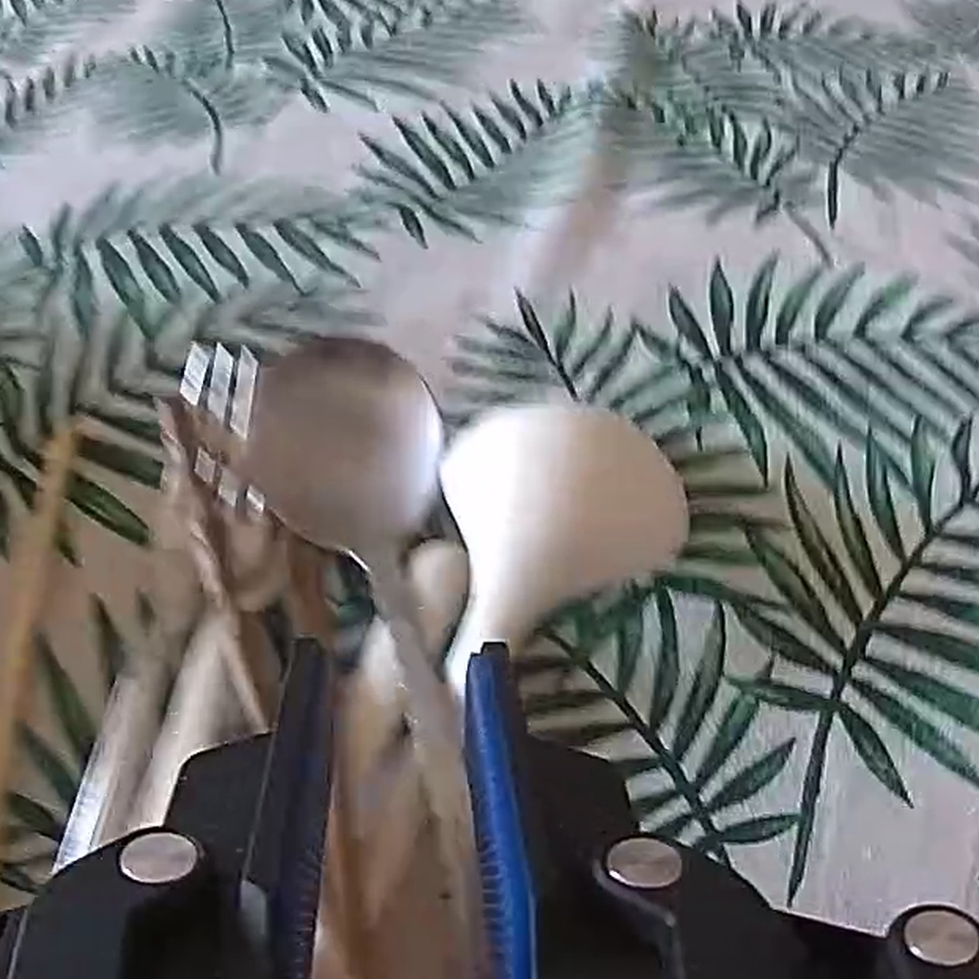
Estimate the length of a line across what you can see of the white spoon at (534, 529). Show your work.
True size ~ 4.4 cm
Opposite edges: (472, 425), (575, 599)
Apparent size = sqrt((575 - 472)**2 + (599 - 425)**2) = 202 px
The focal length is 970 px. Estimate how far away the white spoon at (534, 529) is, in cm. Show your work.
Depth = focal length * true size / apparent size = 970 * 4.4 / 202 = 21.1 cm
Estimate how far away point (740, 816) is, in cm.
16.7
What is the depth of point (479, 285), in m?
0.27
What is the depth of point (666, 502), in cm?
19.9
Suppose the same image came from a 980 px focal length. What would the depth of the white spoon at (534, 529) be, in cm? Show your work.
Depth = focal length * true size / apparent size = 980 * 4.4 / 202 = 21.3 cm
